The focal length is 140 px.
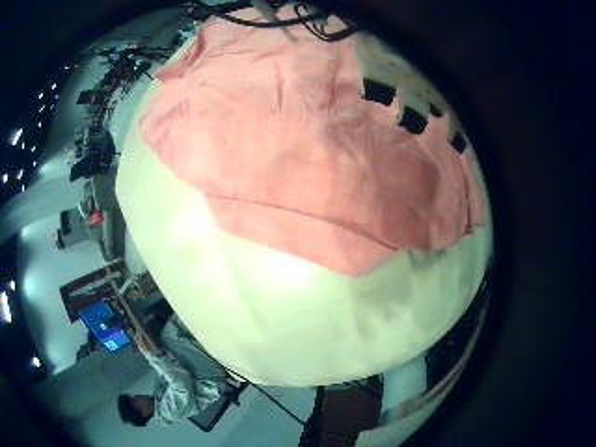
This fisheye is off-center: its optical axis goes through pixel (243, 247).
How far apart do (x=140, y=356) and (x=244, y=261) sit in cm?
257.3

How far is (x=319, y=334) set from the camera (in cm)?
14.6

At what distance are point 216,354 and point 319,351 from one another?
0.28 m

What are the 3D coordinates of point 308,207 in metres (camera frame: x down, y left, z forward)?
(-0.033, -0.053, 0.106)

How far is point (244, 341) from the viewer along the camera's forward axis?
0.740 ft

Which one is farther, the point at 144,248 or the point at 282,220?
the point at 144,248

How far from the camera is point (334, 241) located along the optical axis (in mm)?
93

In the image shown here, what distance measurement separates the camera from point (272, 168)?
10.5cm

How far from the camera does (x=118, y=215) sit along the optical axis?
7.010 feet

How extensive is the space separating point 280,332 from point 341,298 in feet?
0.33

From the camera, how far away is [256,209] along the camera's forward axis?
0.12m

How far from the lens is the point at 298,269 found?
13.7 centimetres

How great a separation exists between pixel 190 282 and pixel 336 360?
0.907ft

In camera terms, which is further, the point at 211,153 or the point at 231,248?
the point at 231,248

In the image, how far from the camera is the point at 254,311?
0.19 meters

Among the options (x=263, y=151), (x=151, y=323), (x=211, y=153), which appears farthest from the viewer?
(x=151, y=323)

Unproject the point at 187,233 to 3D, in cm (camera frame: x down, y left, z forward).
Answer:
(-2.2, 8.8, 20.8)

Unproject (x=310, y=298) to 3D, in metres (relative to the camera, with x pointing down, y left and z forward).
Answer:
(0.057, -0.074, 0.140)

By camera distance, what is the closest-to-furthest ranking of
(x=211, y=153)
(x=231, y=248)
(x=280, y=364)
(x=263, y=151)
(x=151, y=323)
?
(x=263, y=151)
(x=211, y=153)
(x=231, y=248)
(x=280, y=364)
(x=151, y=323)

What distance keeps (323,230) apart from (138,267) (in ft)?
11.50

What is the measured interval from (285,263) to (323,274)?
0.04 meters

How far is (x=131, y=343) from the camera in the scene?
1.30 m

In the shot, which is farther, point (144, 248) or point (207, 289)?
point (144, 248)
